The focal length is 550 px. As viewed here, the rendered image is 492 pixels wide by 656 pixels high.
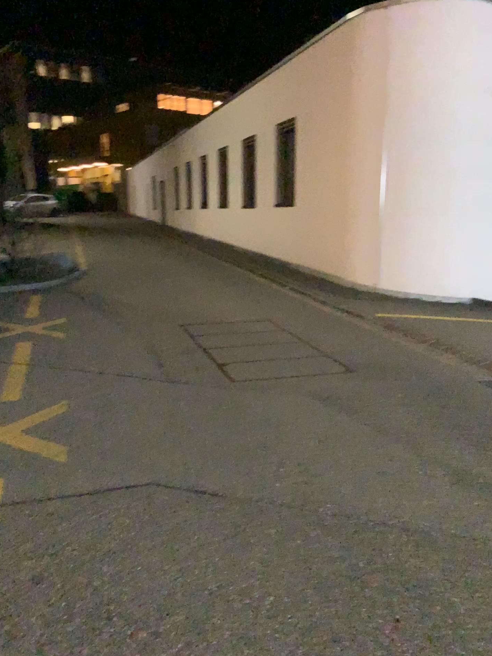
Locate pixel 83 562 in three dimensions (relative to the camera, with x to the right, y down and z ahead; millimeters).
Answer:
(-683, 988, 2322)

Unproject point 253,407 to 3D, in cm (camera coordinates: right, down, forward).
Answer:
(6, 59, 408)

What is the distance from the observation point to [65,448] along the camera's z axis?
331 centimetres

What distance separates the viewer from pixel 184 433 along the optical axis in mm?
3595

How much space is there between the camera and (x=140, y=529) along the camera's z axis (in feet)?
8.40

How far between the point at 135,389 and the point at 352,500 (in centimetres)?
210

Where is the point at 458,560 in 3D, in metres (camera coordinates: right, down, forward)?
(0.93, 1.01, 2.41)

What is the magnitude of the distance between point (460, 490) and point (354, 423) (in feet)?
3.23

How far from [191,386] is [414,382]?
1.95 meters

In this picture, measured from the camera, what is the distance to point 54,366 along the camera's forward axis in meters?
4.83

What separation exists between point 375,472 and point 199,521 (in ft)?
3.61

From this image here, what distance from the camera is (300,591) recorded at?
2.19 m

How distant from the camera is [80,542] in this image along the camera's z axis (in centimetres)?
246

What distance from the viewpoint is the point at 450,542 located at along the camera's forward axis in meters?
2.54

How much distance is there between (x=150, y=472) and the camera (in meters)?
3.08

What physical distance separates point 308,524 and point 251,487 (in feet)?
1.37

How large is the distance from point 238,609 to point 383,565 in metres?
0.68

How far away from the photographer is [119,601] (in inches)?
82.8
